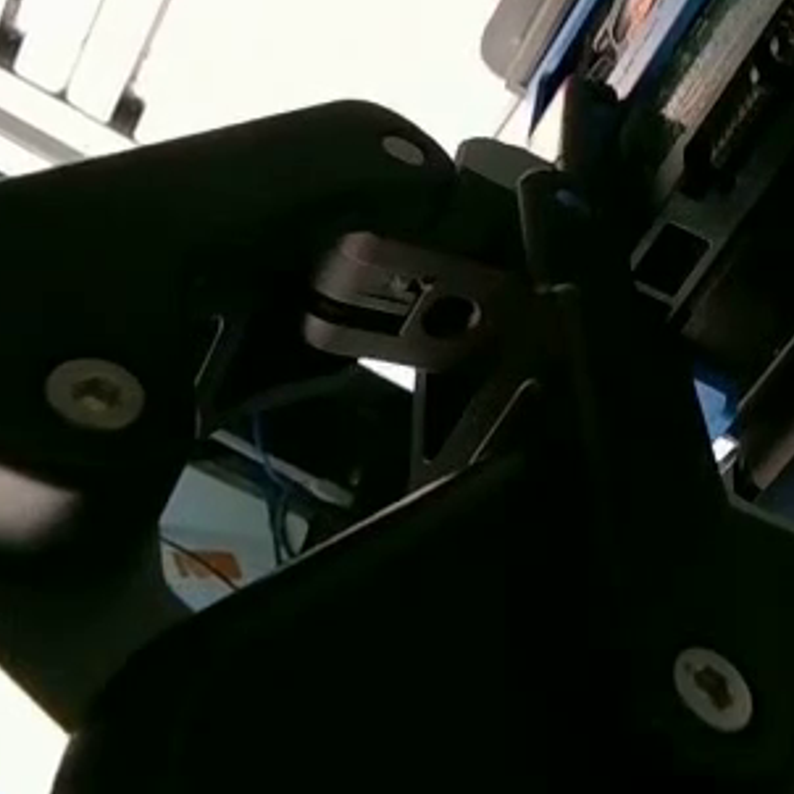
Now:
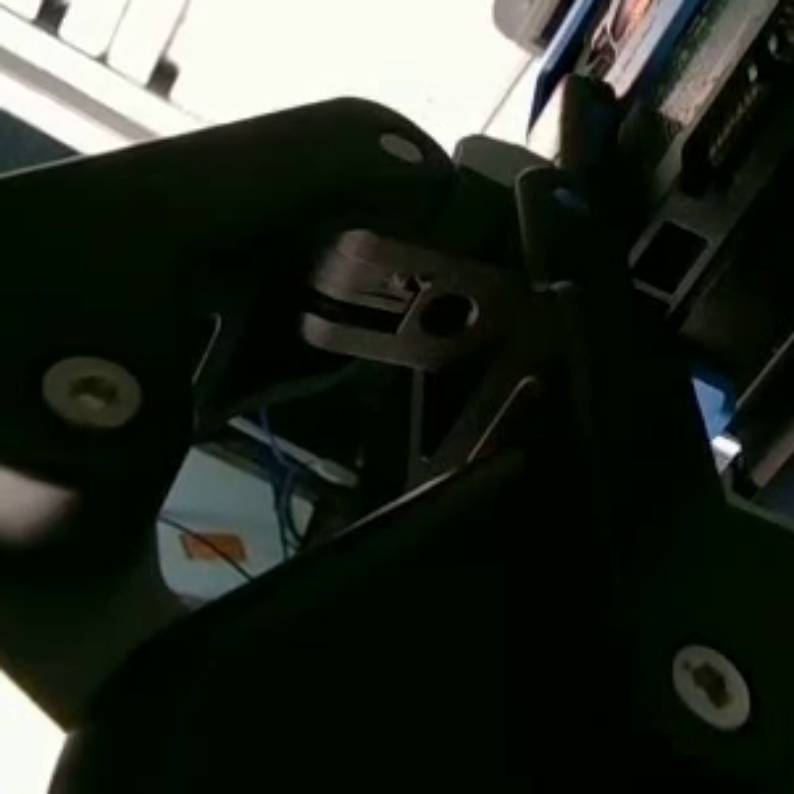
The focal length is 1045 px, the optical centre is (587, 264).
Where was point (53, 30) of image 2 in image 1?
[8, 64]
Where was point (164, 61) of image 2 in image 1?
[128, 97]
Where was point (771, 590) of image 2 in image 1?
on the gripper
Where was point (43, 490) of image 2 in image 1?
on the gripper
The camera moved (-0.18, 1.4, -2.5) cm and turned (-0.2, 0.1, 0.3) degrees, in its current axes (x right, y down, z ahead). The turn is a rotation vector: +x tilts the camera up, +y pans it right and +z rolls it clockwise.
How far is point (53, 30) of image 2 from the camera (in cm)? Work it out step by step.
Same point in image 1: (8, 64)
Lens distortion: small
Without the rotation = (8, 64) rotated by (0.2, -0.1, -0.3) degrees = (4, 63)
Shift in x = 4 − 53 = -49 px
Pixels from centre = 4 − 587 = -583 px
Depth = (focal length × move right − pixels from centre × move ahead) ÷ shift = (1045 × (-0.18) − (-583) × (-2.5)) ÷ (-49) = (-188.1 − 1457.5) ÷ (-49) = -1645.6 ÷ (-49) = 33.6 cm
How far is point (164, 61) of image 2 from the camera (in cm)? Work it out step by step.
Same point in image 1: (128, 97)
Lens distortion: small
Without the rotation = (128, 97) rotated by (0.2, -0.1, -0.3) degrees = (125, 96)
Shift in x = 125 − 164 = -39 px
Pixels from centre = 125 − 587 = -462 px
Depth = (focal length × move right − pixels from centre × move ahead) ÷ shift = (1045 × (-0.18) − (-462) × (-2.5)) ÷ (-39) = (-188.1 − 1155) ÷ (-39) = -1343.1 ÷ (-39) = 34.4 cm
